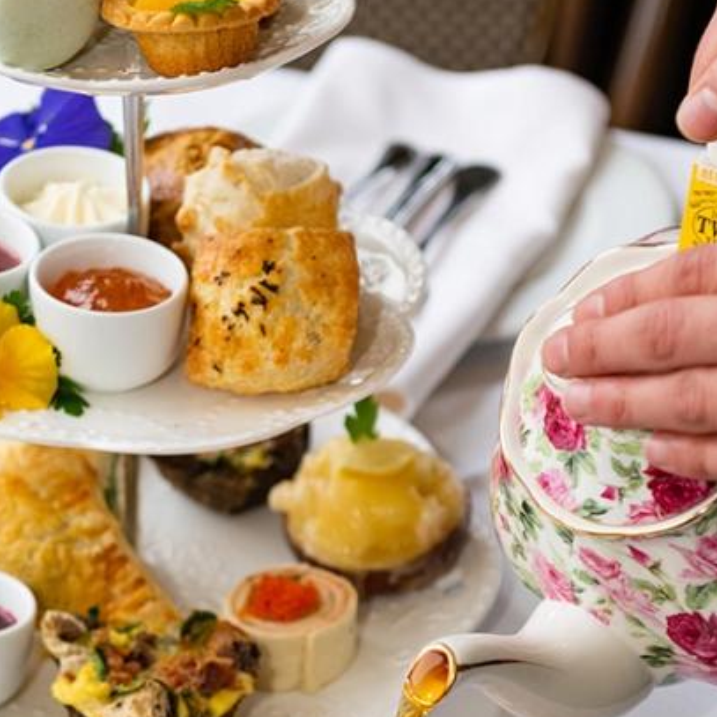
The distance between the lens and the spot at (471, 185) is 136.8 cm.
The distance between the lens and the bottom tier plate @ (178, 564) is 116.8 cm.
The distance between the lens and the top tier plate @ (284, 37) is 101.8 cm.
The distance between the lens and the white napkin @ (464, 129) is 141.9 cm.
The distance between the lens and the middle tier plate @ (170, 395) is 105.5 cm.
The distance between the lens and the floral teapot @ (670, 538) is 91.9 cm.
